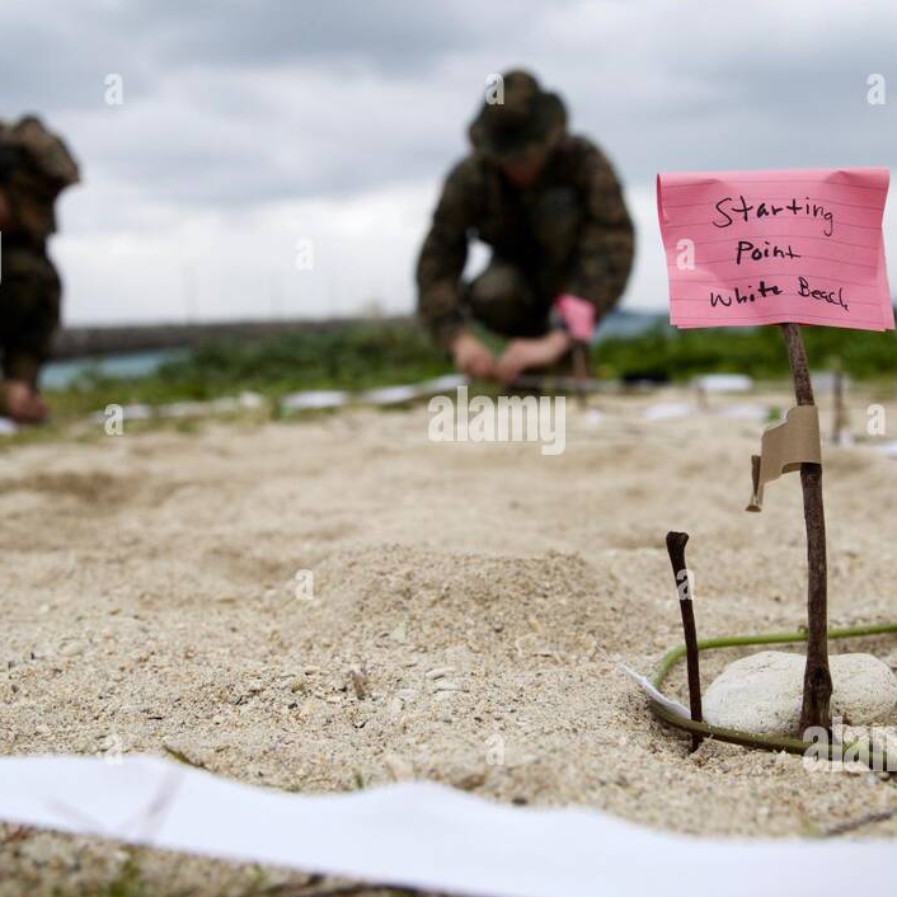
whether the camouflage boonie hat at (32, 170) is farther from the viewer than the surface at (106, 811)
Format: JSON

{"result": true}

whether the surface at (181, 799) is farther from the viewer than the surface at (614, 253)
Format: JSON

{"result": false}

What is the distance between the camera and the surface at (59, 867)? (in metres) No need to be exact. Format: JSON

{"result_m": 0.74}

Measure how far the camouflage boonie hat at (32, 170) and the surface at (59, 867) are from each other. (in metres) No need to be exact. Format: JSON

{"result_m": 2.26}

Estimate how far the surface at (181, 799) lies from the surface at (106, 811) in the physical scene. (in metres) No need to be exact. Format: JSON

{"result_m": 0.05}

